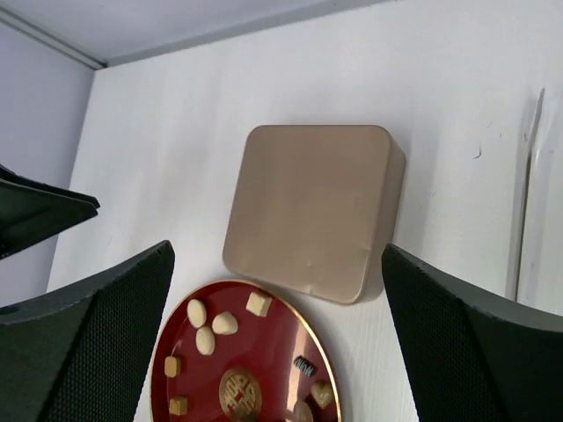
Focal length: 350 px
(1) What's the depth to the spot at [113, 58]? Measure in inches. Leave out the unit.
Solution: 31
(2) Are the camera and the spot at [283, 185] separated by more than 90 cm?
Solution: nope
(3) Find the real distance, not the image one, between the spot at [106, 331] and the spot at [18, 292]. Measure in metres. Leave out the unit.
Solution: 0.84
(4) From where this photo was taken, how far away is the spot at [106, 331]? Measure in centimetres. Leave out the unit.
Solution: 9
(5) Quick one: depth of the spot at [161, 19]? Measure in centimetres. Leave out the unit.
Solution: 61
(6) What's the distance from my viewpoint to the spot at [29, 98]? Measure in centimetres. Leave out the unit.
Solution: 71
